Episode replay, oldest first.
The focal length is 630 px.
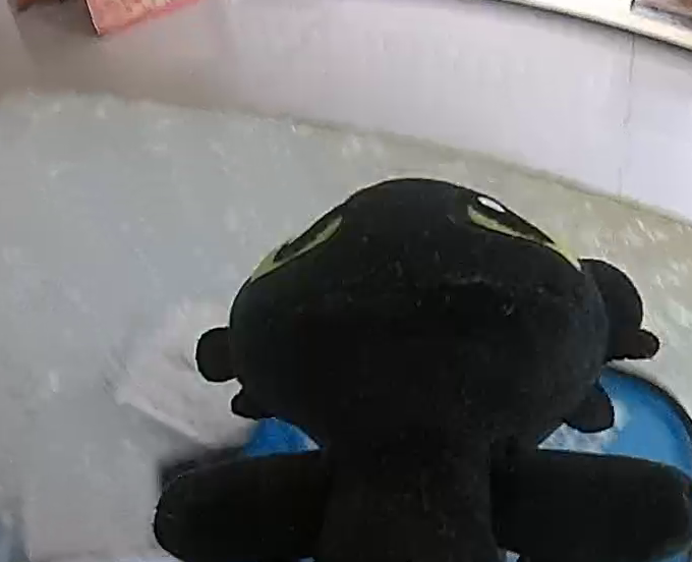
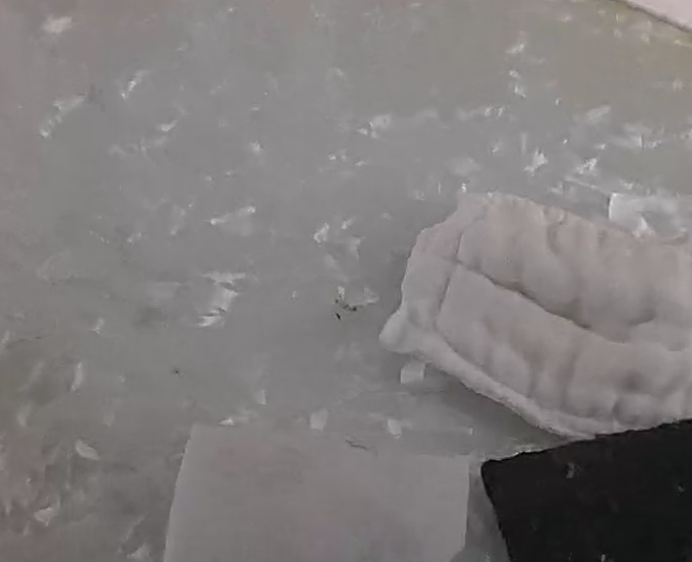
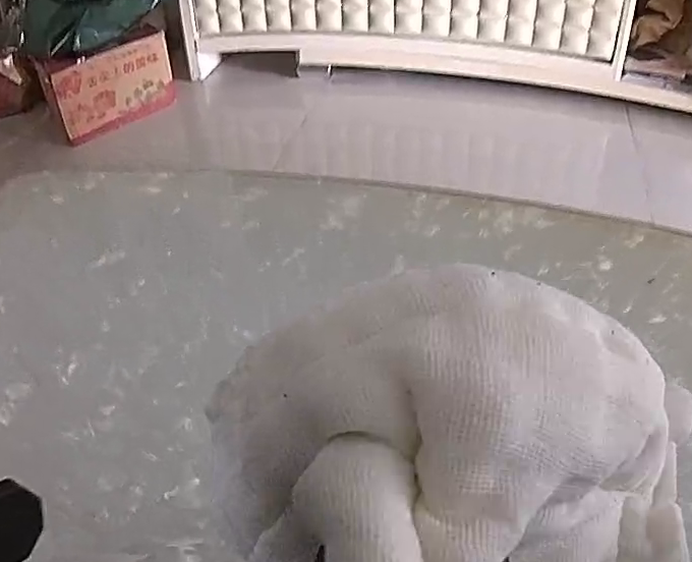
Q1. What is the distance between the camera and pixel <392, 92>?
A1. 1.491 meters.

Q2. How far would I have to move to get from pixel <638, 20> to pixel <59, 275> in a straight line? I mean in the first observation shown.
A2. 1.393 meters.

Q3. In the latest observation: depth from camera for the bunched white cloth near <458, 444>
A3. 0.095 meters.

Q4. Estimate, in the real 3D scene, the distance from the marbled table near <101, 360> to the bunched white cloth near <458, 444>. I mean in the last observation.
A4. 0.329 meters.

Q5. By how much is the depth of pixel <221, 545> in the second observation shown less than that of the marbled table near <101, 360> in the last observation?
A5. 0.207 meters.

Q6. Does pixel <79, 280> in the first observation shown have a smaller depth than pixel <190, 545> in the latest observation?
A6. No.

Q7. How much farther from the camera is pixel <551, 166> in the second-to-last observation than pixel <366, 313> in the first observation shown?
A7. 0.131 meters.

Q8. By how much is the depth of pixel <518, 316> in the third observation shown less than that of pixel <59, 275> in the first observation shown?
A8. 0.363 meters.

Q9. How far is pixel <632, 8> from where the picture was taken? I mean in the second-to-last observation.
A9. 0.313 meters.

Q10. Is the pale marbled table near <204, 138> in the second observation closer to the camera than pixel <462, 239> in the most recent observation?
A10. Yes.

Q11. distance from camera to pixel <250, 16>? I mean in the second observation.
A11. 0.301 meters.

